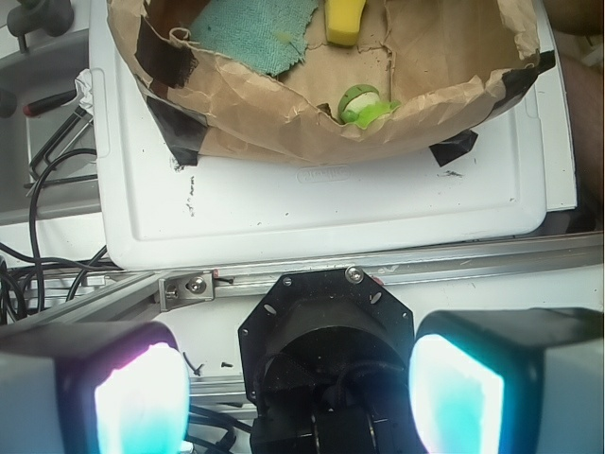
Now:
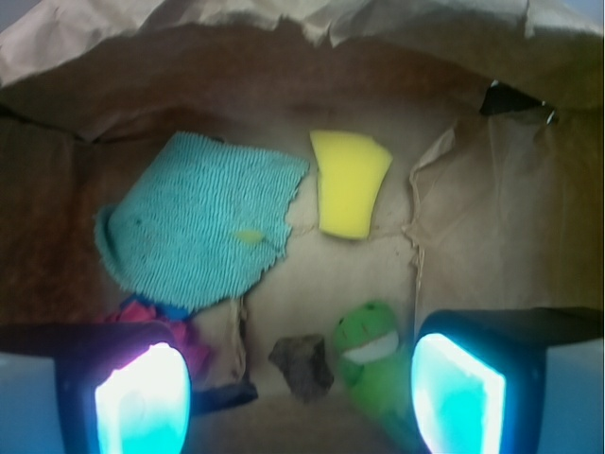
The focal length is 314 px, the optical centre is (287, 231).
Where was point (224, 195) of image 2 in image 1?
[268, 10]
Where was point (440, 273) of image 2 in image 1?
[405, 70]
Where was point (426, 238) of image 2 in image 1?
[397, 49]
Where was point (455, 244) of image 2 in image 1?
[415, 52]
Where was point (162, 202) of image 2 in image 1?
[226, 13]
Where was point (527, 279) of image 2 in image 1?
[460, 71]
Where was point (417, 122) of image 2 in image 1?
out of view
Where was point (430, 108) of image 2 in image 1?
out of view
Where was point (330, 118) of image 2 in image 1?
out of view
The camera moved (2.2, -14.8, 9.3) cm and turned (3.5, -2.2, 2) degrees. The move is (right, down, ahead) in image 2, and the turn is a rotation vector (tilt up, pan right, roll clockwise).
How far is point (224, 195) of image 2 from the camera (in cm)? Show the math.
In image 1: (268, 10)
Lens distortion: too large to triangulate
Estimated depth ~ 16.9 cm
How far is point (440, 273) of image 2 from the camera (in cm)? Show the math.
In image 1: (405, 70)
Lens distortion: small
With the camera's turn undone = (405, 70) rotated by (-3.5, 2.2, -2) degrees = (410, 87)
Parallax in y = 87 - 273 = -186 px
Pixels from centre = 87 - 231 = -144 px
Depth = (focal length * move down - pixels from centre * move ahead) / parallax = (314 * (-14.8) - (-144) * 9.3) / (-186) = (-4647.2 - (-1339.2)) / (-186) = -3308 / (-186) = 17.8 cm
